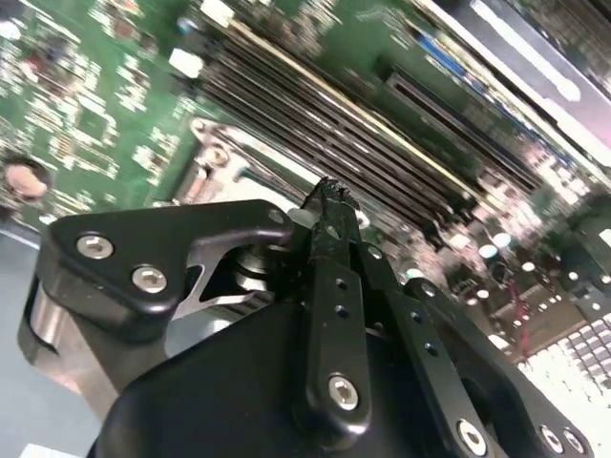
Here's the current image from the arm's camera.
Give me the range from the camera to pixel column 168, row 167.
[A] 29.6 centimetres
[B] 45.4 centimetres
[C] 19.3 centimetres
C
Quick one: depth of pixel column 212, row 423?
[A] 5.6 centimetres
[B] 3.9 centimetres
A
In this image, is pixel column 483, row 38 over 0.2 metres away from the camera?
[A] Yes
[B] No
B
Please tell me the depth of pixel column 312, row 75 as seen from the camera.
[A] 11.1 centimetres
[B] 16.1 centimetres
B
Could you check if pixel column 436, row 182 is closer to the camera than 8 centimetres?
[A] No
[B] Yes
A
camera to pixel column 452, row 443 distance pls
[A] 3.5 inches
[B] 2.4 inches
B
